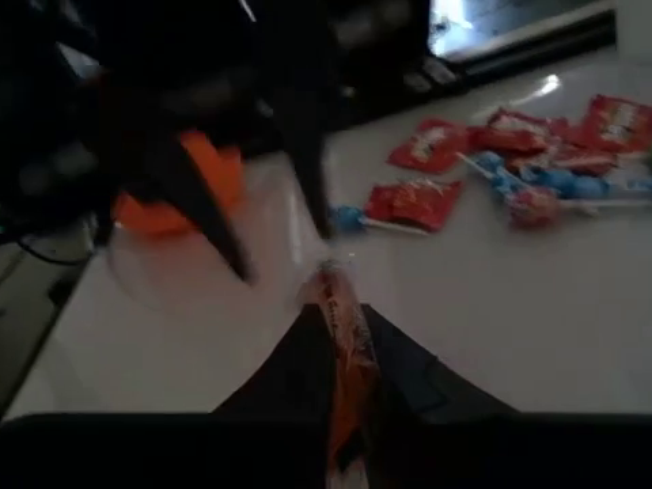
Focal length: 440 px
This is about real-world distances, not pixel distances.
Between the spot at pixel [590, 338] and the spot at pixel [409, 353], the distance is 7.8 in.
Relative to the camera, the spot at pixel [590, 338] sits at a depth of 9.2 in.
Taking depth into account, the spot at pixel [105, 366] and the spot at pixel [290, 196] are 9.1 in apart.
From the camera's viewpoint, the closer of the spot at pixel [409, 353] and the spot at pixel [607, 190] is the spot at pixel [409, 353].
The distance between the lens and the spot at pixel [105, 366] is 12.4 in.
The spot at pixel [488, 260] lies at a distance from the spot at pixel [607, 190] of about 3.8 in.
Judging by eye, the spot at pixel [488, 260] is 11.8 in from the camera.
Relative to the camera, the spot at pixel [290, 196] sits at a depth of 17.8 in.
